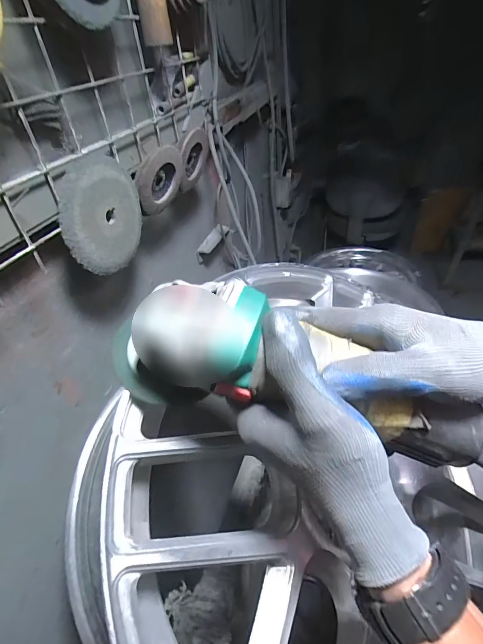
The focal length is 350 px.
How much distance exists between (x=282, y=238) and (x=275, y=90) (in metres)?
0.546

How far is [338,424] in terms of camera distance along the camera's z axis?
0.193 meters

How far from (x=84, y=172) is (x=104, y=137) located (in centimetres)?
8.9

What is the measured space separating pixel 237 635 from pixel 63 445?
0.338 m

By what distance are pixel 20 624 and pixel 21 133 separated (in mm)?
543

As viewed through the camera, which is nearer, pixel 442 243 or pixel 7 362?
pixel 7 362

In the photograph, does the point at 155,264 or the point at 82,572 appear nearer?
the point at 82,572

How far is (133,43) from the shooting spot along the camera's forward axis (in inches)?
17.12

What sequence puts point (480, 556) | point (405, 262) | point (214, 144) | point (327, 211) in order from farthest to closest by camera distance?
point (327, 211) → point (405, 262) → point (214, 144) → point (480, 556)

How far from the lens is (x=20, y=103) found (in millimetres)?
301

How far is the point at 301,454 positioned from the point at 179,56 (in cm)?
57.1

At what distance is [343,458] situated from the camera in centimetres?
19.9

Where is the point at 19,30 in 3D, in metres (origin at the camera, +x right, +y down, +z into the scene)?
(-0.192, -0.252, 0.304)

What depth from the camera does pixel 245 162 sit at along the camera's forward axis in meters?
1.123

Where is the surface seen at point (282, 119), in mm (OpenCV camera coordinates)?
(125, -619, 1078)

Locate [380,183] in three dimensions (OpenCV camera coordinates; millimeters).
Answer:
(690, -690, 1750)

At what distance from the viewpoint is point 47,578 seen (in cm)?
45.6

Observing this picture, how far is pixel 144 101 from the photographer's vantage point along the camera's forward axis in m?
0.479

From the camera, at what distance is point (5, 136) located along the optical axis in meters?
0.311

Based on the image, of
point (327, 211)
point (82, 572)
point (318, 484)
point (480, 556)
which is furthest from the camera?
point (327, 211)

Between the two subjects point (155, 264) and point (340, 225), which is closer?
point (155, 264)

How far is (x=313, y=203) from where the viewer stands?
5.902 ft

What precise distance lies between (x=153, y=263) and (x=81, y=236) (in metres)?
0.267
